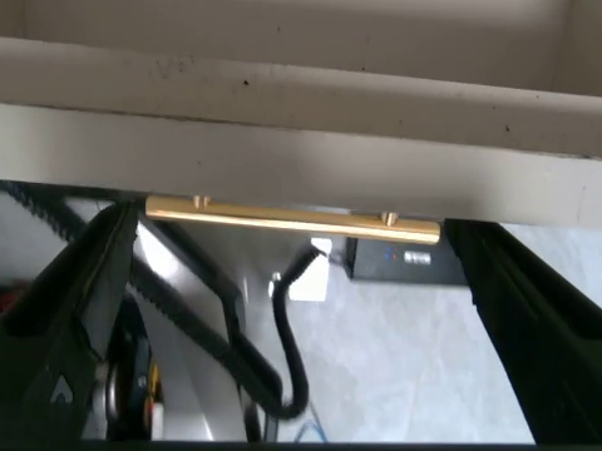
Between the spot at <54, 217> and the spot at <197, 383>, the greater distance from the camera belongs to the spot at <197, 383>.
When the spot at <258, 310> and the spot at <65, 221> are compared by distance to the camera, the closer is the spot at <65, 221>.
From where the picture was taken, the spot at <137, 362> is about 433 millimeters away.
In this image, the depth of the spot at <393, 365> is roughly 785 millimeters.
